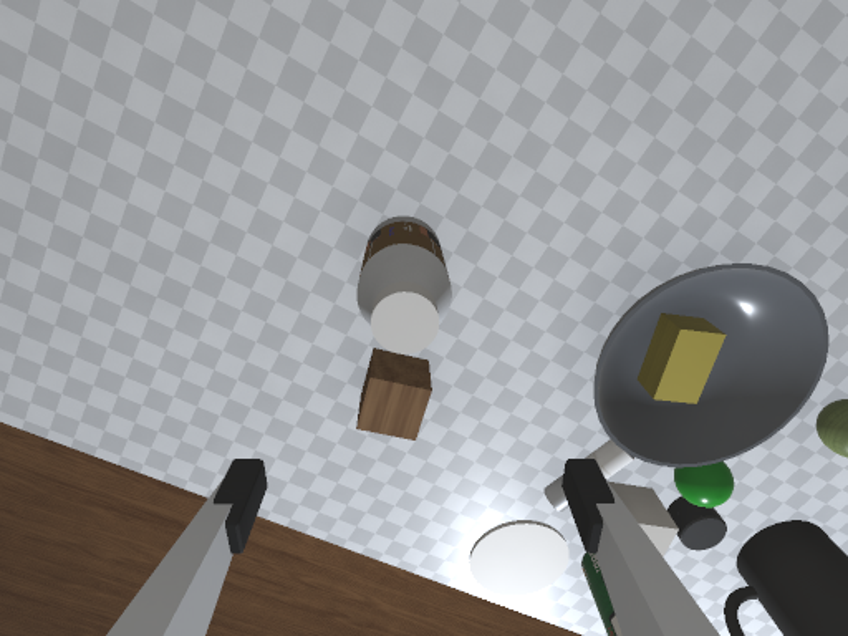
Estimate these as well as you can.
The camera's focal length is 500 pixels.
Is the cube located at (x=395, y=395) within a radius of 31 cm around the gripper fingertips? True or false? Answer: True
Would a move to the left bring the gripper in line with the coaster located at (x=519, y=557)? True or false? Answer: False
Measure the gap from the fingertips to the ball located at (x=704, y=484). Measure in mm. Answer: 330 mm
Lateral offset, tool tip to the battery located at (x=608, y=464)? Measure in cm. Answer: 14.0 cm right
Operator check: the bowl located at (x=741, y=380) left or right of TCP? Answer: Right
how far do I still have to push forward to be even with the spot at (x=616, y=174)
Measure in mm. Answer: 221 mm
